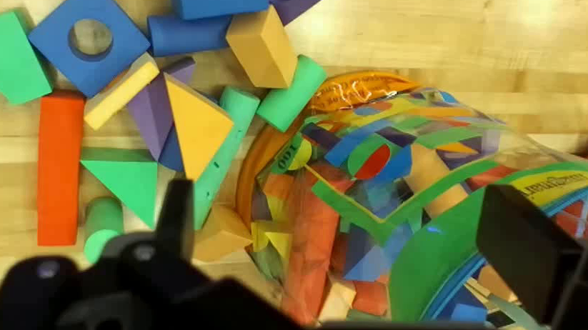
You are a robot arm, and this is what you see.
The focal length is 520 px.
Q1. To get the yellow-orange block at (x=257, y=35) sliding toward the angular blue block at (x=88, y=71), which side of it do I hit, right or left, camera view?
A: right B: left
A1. A: right

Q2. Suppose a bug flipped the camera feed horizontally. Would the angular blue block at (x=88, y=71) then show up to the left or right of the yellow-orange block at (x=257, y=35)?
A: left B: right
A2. B: right

